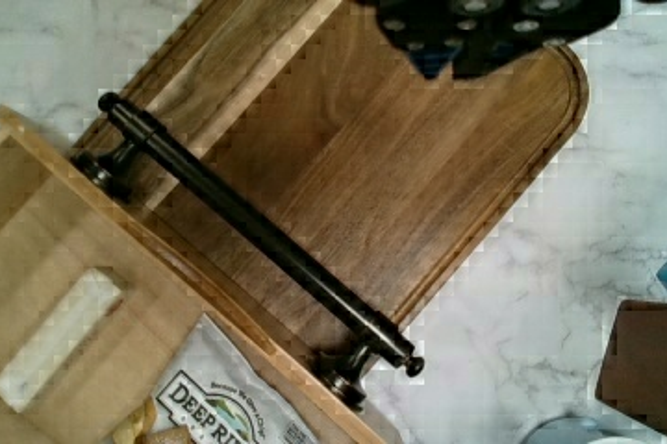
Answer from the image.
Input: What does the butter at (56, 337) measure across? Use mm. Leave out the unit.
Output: 29
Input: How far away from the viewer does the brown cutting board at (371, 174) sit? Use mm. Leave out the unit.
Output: 477
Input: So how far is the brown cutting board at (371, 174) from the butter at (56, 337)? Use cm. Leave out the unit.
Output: 27.3
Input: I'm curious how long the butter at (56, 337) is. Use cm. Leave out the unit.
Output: 11.8
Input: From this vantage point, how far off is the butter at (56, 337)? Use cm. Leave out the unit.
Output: 42.8
